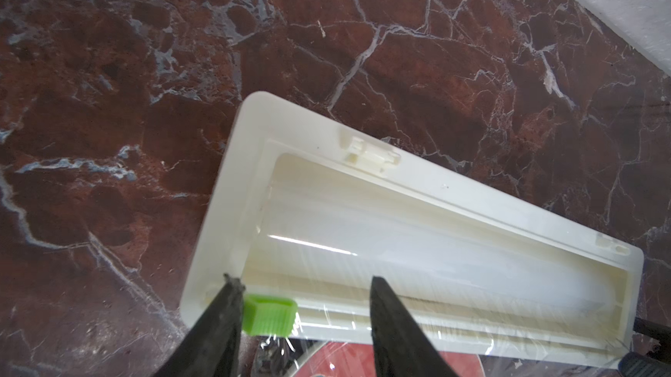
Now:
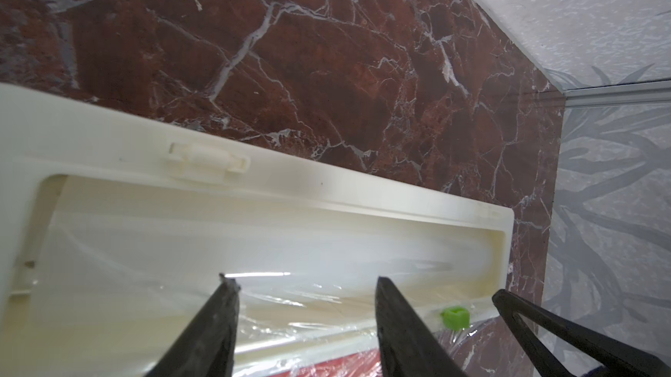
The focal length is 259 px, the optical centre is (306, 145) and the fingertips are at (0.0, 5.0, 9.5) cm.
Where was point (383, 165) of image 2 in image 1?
[478, 177]
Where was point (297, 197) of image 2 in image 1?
[428, 196]
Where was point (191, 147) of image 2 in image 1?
[364, 144]
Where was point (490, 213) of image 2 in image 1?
[613, 248]
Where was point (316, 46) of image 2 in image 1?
[416, 62]
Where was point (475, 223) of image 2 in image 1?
[593, 254]
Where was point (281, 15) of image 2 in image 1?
[386, 36]
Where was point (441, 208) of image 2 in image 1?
[556, 230]
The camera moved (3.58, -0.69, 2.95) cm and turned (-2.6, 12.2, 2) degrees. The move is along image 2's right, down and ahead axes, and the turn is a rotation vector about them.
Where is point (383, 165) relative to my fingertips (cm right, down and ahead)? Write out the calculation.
In image 1: (478, 177)
Lens distortion: small
Without the rotation = (478, 177) rotated by (2.6, -12.2, -2) degrees = (408, 158)
Parallax in x = 408 − 383 = 25 px
Pixels from centre = 408 − 306 = 102 px
Depth = (focal length × move right − pixels from centre × move ahead) ÷ parallax = (259 × 3.58 − 102 × 2.95) ÷ 25 = (927.22 − 300.9) ÷ 25 = 626.32 ÷ 25 = 25.1 cm
Right of the camera = (x − centre x) × depth ÷ focal length = (383 − 306) × 25.1 ÷ 259 = 7.5 cm
Down from the camera = (y − centre y) × depth ÷ focal length = (165 − 145) × 25.1 ÷ 259 = 1.9 cm
From the fingertips = (right, down, depth) − fingertips = (7.5, 1.9, 25.1) − (0.0, 5.0, 9.5) = (7.5, -3.1, 15.6) cm
Between the fingers? no
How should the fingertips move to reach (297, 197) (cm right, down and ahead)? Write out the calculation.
In image 1: (428, 196)
Lens distortion: small
Without the rotation = (428, 196) rotated by (2.6, -12.2, -2) degrees = (367, 178)
Parallax in x = 367 − 297 = 70 px
Pixels from centre = 367 − 306 = 61 px
Depth = (focal length × move right − pixels from centre × move ahead) ÷ parallax = (259 × 3.58 − 61 × 2.95) ÷ 70 = (927.22 − 179.95) ÷ 70 = 747.27 ÷ 70 = 10.7 cm
Right of the camera ≈ -0.3 cm
Down from the camera ≈ 2.0 cm
From the fingertips = (right, down, depth) − fingertips = (-0.3, 2.0, 10.7) − (0.0, 5.0, 9.5) = (-0.3, -3.0, 1.2) cm
Between the fingers? no
